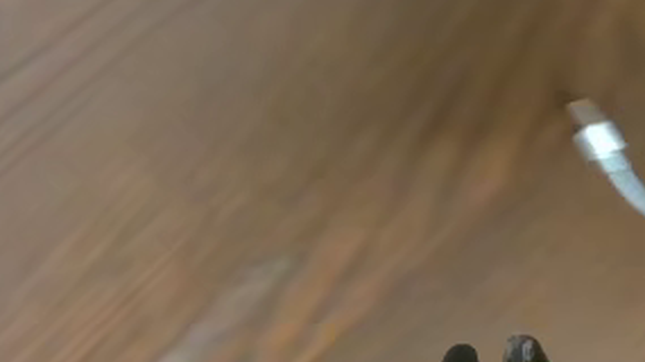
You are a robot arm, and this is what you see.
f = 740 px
The range from the camera to pixel x=471, y=116 is 33 cm.
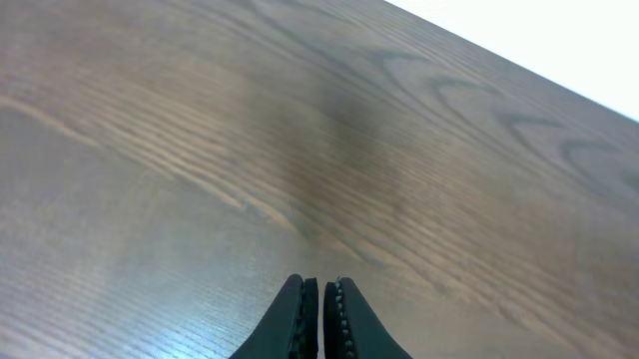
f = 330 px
The range from the camera to pixel x=332, y=43 is 42 cm.
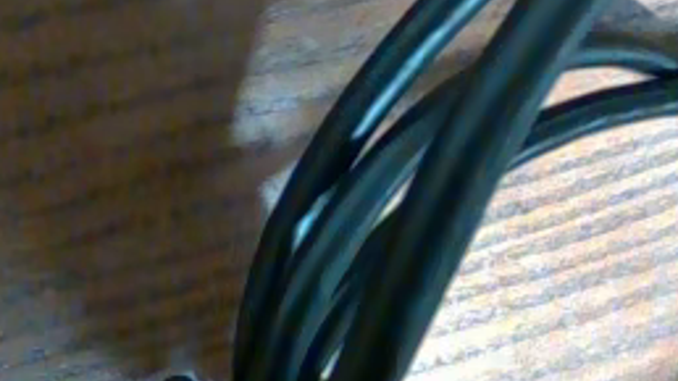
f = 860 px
The range from the camera to pixel x=327, y=208 is 9 cm.
